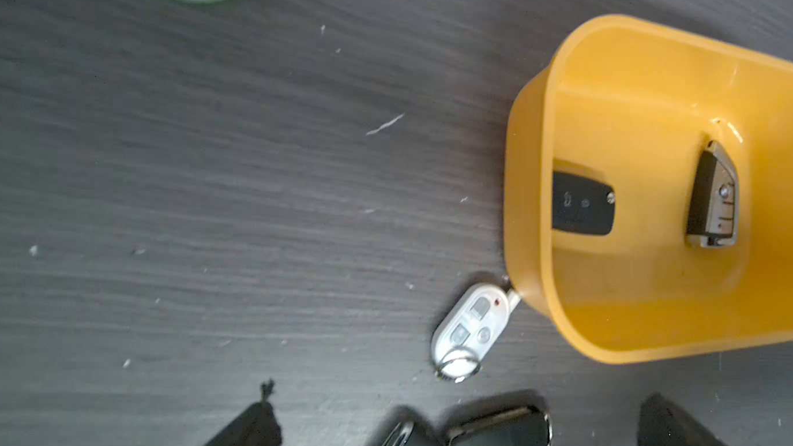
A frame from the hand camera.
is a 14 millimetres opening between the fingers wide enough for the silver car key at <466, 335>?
No
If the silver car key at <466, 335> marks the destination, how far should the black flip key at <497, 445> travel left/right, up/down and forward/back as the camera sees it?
Left by 18 millimetres, up by 59 millimetres, back by 1 millimetre
